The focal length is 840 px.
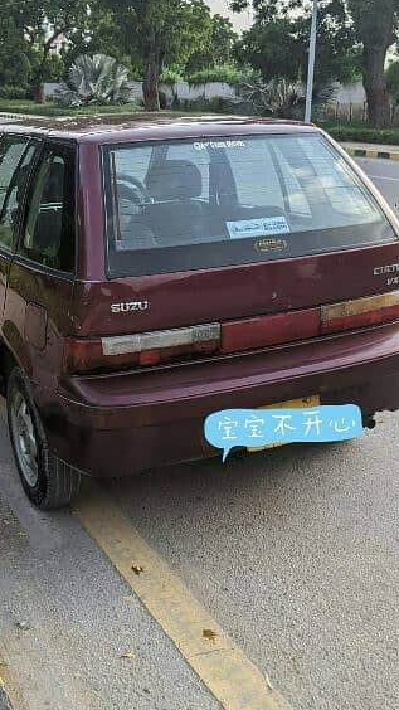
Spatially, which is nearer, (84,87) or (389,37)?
(389,37)

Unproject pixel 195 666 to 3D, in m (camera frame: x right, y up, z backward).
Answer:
(-0.01, -0.94, -2.59)

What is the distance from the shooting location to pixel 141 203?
9.85 ft

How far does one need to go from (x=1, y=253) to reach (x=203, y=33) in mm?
37555

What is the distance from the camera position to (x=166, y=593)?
2942 mm

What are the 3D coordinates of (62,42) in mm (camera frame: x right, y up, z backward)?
(-8995, 20511, -53355)

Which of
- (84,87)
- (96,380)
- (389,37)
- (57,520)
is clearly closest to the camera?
(96,380)

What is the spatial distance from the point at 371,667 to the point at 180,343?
1.19 meters

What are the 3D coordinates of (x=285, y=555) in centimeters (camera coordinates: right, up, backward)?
(31, -74, -316)

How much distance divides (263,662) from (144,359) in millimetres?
1035

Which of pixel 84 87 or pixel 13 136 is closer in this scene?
pixel 13 136

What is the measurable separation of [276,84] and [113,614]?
27851 millimetres

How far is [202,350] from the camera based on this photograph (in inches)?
118

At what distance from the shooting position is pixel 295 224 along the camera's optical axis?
3246mm

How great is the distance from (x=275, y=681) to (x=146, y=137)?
1941mm

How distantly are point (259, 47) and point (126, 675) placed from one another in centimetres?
2736

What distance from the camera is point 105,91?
41.0 meters

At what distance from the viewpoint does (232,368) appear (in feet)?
9.99

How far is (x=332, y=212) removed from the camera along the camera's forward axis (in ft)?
11.1

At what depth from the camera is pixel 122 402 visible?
286 cm

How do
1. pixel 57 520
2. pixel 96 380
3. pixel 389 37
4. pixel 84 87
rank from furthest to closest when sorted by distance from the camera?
1. pixel 84 87
2. pixel 389 37
3. pixel 57 520
4. pixel 96 380

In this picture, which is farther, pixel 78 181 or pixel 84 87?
pixel 84 87

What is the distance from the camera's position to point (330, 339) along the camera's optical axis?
10.7 feet
